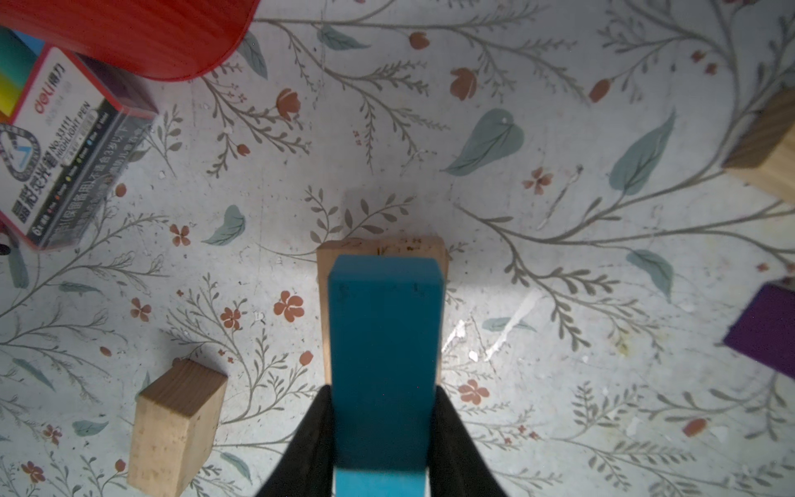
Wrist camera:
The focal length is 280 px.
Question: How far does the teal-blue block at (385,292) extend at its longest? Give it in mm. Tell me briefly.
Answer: It comes to about 62 mm.

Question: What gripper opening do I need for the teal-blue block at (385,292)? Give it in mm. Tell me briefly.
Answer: Best guess: 28 mm.

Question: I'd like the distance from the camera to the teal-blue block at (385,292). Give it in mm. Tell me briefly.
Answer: Roughly 70 mm from the viewpoint.

